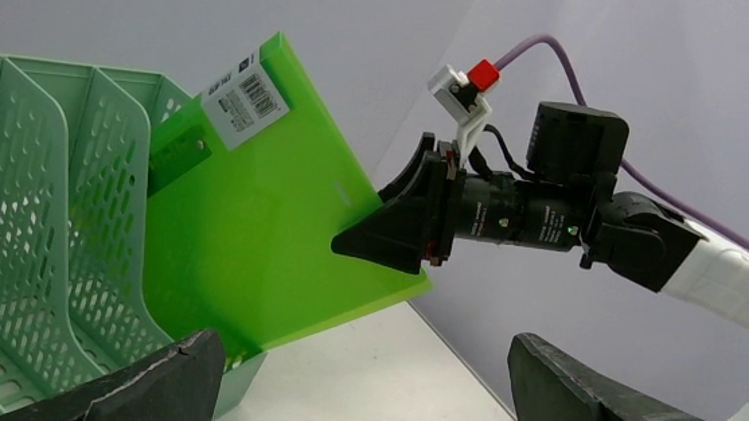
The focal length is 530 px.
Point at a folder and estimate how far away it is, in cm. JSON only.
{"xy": [258, 223], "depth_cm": 48.9}
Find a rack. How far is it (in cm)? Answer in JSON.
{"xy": [45, 223], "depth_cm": 43.0}
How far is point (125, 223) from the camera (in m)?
0.501
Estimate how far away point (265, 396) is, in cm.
65.4
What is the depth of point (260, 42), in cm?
79.9
